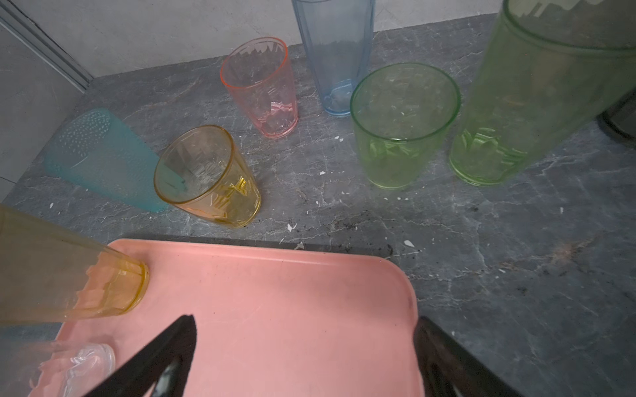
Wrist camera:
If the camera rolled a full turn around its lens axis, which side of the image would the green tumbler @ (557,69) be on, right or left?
right
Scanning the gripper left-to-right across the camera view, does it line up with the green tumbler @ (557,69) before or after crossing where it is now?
after
